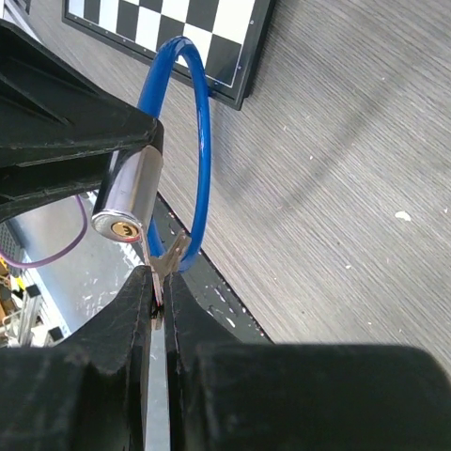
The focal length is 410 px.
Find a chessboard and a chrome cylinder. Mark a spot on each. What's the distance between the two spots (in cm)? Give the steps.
Chessboard: at (133, 23), depth ~ 42.4 cm
Chrome cylinder: at (128, 192), depth ~ 16.9 cm
Offset in the image plane ~ 19.9 cm
Depth offset = 42.4 - 16.9 = 25.5 cm
Total distance = sqrt(offset in the image plane**2 + depth offset**2) = sqrt(19.9**2 + 25.5**2) = 32.3 cm
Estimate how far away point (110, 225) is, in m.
0.17
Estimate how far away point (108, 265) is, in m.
0.64
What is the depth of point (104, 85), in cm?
52.9
